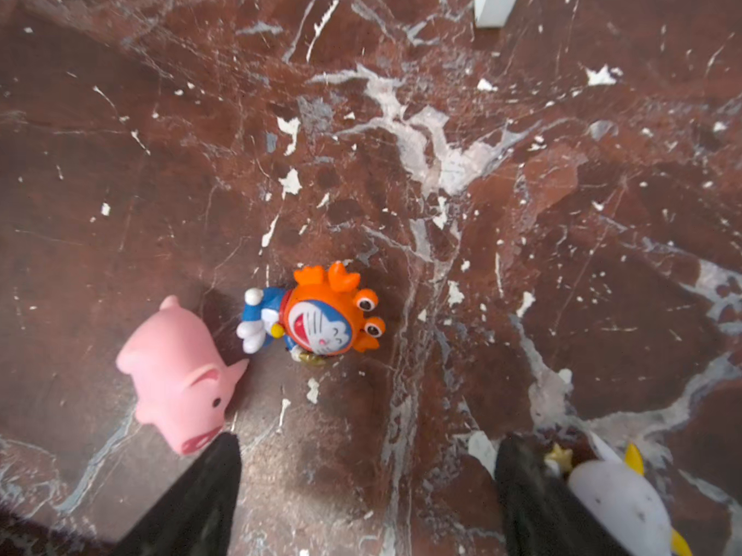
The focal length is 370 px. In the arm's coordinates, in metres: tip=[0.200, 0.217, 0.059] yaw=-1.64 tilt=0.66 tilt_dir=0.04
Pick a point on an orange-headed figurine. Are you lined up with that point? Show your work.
Orange-headed figurine: at (328, 314)
Going straight down, the gripper lands at: (369, 402)
Offset right in the picture ≈ -0.012 m
Offset up in the picture ≈ 0.032 m
Picture right, in the arm's axes = (cos(yaw), sin(yaw)) = (cos(-1.64), sin(-1.64)) = (-0.069, -0.998)
Picture up, in the arm's axes = (-sin(yaw), cos(yaw)) = (0.998, -0.069)
Move = offset right · picture right + offset up · picture up = -0.012 · (-0.069, -0.998) + 0.032 · (0.998, -0.069) = (0.033, 0.010) m
New position = tip + move = (0.200, 0.217) + (0.033, 0.010) = (0.233, 0.227) m
Length of the move = √(0.033² + 0.010²) = 0.034 m
Lined up (within 0.02 m)? 0.034 ≥ 0.02, so no
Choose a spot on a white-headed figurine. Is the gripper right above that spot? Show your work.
White-headed figurine: at (624, 504)
Going straight down, the gripper lands at: (369, 402)
Offset right in the picture ≈ 0.080 m
Offset up in the picture ≈ -0.023 m
Picture right, in the arm's axes = (cos(yaw), sin(yaw)) = (cos(-1.64), sin(-1.64)) = (-0.069, -0.998)
Picture up, in the arm's axes = (-sin(yaw), cos(yaw)) = (0.998, -0.069)
Move = offset right · picture right + offset up · picture up = 0.080 · (-0.069, -0.998) + (-0.023) · (0.998, -0.069) = (-0.028, -0.078) m
New position = tip + move = (0.200, 0.217) + (-0.028, -0.078) = (0.172, 0.139) m
Length of the move = √((-0.028)² + (-0.078)²) = 0.083 m
Lined up (within 0.02 m)? 0.083 ≥ 0.02, so no
